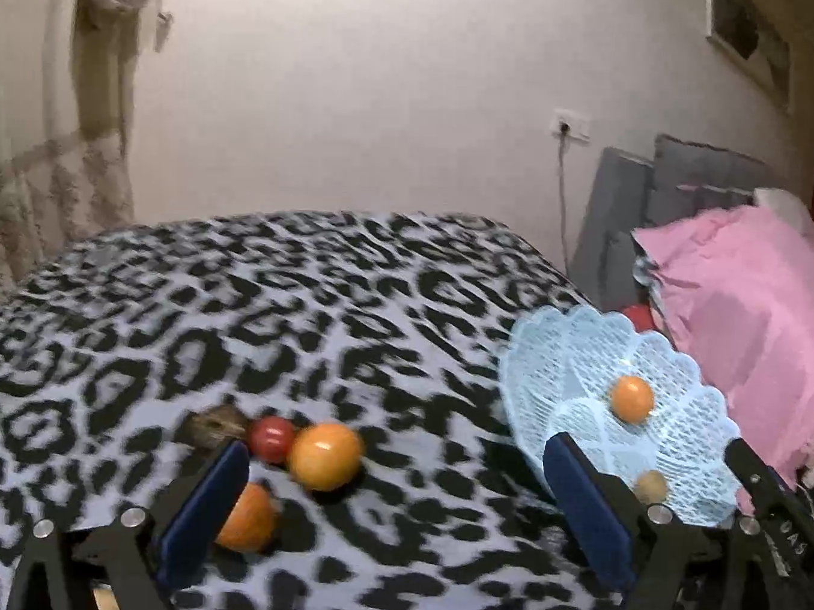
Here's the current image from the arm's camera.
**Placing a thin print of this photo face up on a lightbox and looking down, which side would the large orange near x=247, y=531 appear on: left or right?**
left

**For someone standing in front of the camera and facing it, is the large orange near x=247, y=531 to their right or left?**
right

